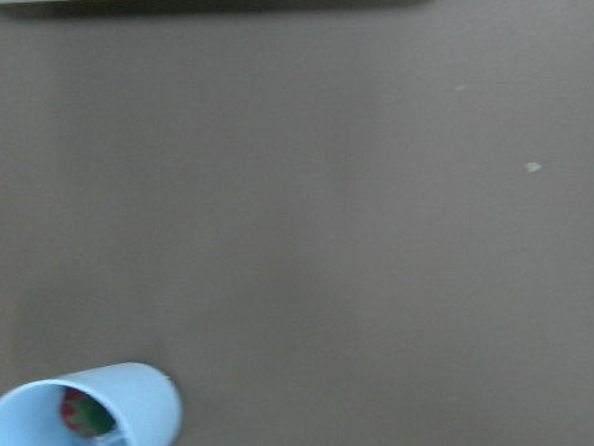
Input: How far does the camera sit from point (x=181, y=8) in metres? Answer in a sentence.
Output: Point (x=181, y=8) lies at roughly 0.352 m from the camera.
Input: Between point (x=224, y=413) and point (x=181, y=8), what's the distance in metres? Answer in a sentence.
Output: The segment joining point (x=224, y=413) and point (x=181, y=8) has a length of 0.235 m.
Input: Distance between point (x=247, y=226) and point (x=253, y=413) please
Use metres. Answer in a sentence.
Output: The Euclidean distance from point (x=247, y=226) to point (x=253, y=413) measures 0.106 m.
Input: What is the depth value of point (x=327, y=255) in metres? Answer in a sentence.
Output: Point (x=327, y=255) lies at roughly 0.338 m from the camera.
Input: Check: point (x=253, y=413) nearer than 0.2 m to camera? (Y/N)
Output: N
